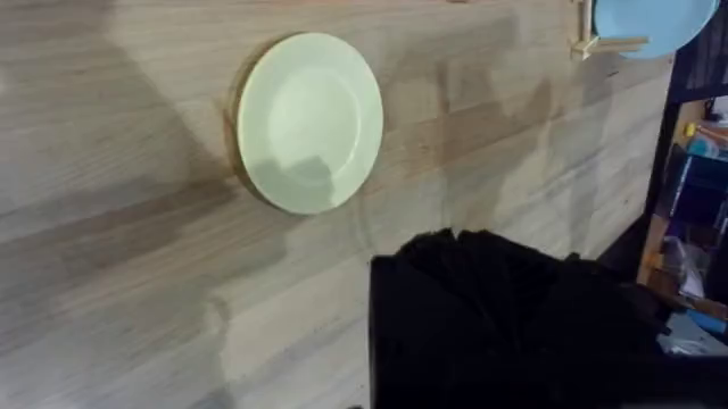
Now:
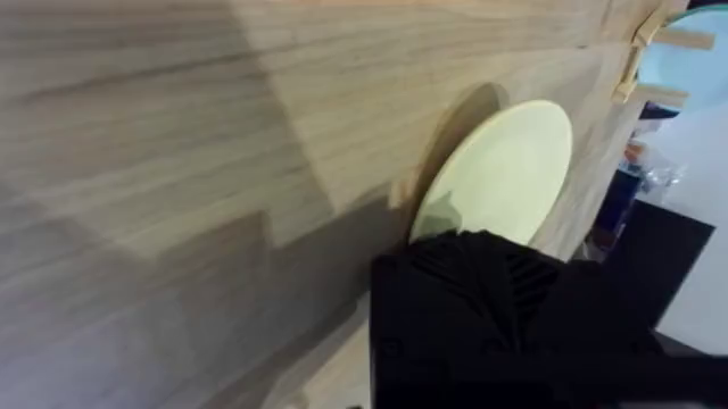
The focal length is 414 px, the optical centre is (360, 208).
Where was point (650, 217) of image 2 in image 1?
out of view
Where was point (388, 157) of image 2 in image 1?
[189, 77]
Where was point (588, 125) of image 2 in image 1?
[536, 83]
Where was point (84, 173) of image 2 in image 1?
out of view
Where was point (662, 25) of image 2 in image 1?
out of view
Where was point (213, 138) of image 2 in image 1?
[3, 45]
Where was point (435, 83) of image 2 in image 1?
[223, 24]
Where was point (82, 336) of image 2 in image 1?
out of view
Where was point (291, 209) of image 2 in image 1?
[92, 102]
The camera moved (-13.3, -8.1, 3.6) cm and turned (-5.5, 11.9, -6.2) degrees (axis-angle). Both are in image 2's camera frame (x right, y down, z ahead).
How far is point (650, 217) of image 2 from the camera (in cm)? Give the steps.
Match in image 1: out of view, so can't triangulate
Depth by eye: about 200.4 cm
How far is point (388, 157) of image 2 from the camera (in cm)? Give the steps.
Match in image 1: (189, 77)
Lens distortion: small
With the camera's turn undone = (189, 77) rotated by (5.5, -11.9, 6.2) degrees = (88, -13)
Parallax in x = 88 - 388 = -300 px
Pixels from centre = 88 - 360 = -272 px
Depth = (focal length * move right - pixels from centre * move ahead) / parallax = (414 * (-13.3) - (-272) * 3.6) / (-300) = (-5506.2 - (-979.2)) / (-300) = -4527 / (-300) = 15.1 cm
